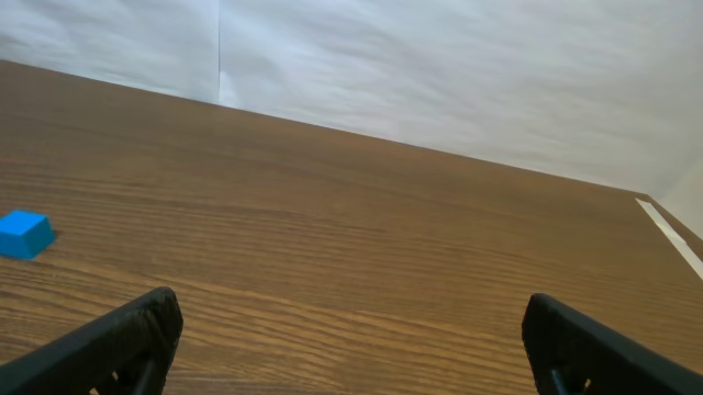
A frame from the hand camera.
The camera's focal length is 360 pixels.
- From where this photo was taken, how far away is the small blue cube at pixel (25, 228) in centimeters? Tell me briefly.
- 28.1 centimetres.
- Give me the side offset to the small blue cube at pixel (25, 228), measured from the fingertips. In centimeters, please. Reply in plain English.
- Roughly 25.9 centimetres to the left for the small blue cube at pixel (25, 228).
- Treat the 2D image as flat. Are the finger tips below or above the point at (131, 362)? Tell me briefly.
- The finger tips appear above the point at (131, 362) in the 2D image.
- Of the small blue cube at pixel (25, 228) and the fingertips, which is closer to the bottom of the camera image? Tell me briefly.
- The fingertips are closer to the bottom edge than the small blue cube at pixel (25, 228).
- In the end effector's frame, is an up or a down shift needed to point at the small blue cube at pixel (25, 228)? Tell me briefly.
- It's down in the gripper's frame.
